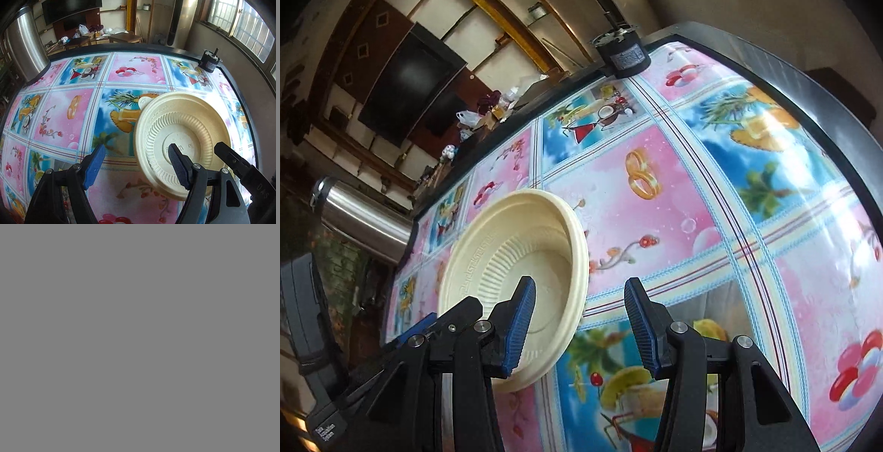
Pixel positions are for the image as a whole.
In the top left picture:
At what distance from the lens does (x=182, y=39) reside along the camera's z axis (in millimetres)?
1224

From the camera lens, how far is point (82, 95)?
0.611 feet

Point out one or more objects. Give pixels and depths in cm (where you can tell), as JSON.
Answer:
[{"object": "tall steel thermos", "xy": [24, 53]}, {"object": "patterned tablecloth", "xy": [69, 110], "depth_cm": 16.8}, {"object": "cream ribbed plastic bowl", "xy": [186, 127], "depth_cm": 16.2}, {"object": "small black motor-like cylinder", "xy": [210, 62], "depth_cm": 23.6}]

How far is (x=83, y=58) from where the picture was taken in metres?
0.258

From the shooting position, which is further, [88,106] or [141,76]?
[141,76]

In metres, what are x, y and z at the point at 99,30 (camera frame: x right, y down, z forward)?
(-0.656, -1.497, 1.300)

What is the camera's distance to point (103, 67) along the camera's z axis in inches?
9.11

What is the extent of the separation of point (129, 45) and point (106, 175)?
14.13 inches

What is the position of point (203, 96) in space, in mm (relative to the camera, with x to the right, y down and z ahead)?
(153, -46, 205)

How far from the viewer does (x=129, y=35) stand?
107.8 cm

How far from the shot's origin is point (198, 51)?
115.4 centimetres

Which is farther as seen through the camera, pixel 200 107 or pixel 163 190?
pixel 200 107

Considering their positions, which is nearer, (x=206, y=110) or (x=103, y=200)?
(x=103, y=200)

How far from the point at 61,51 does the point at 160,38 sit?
179.4 cm

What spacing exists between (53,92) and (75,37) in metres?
2.018

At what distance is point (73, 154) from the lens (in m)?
0.132

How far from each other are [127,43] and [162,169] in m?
0.380

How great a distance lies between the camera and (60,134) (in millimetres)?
145
